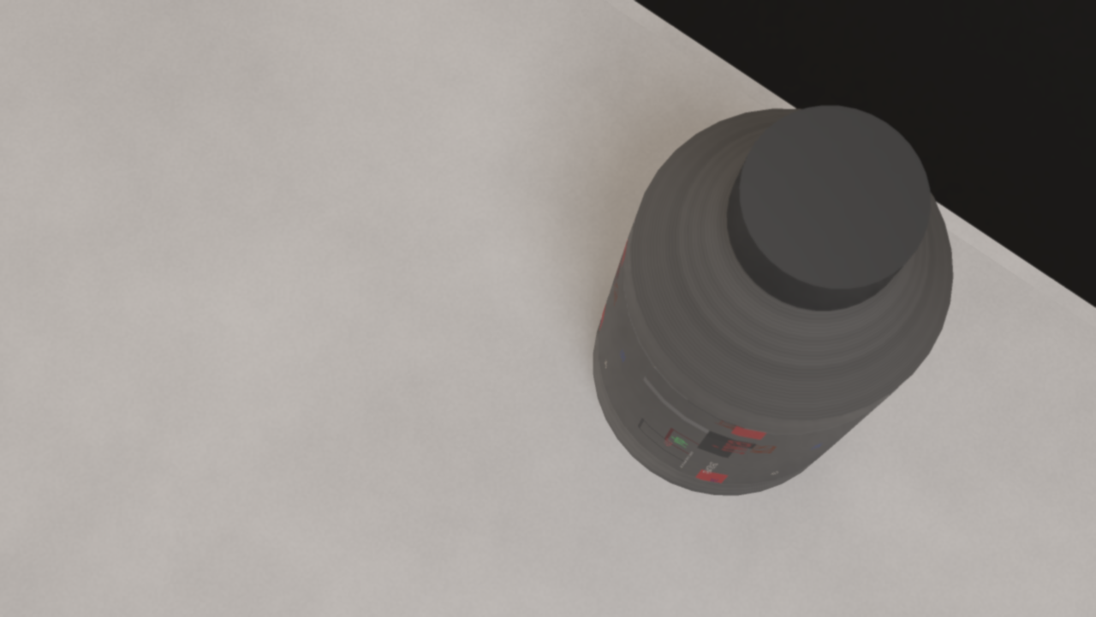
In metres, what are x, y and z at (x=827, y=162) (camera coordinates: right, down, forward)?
(0.044, -0.023, 0.279)

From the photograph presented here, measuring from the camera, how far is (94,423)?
0.377m

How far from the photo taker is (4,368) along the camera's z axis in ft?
1.242

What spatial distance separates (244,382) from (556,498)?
0.232 feet

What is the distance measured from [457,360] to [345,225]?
39mm

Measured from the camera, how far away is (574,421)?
1.256ft

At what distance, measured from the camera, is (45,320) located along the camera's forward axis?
1.253ft

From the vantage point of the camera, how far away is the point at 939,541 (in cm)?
38.1

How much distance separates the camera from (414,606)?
0.371 meters

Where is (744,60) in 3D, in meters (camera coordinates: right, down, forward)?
(0.162, -0.204, 1.472)

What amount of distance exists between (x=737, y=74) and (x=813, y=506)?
0.326 feet

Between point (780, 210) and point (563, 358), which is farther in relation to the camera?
point (563, 358)

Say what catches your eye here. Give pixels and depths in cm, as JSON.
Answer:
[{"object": "bottle", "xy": [770, 296], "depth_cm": 28.8}]

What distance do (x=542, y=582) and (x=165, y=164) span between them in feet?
0.403

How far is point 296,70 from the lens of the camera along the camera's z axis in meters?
0.400

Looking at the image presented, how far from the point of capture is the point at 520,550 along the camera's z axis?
37.5cm

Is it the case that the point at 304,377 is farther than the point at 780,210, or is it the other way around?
the point at 304,377
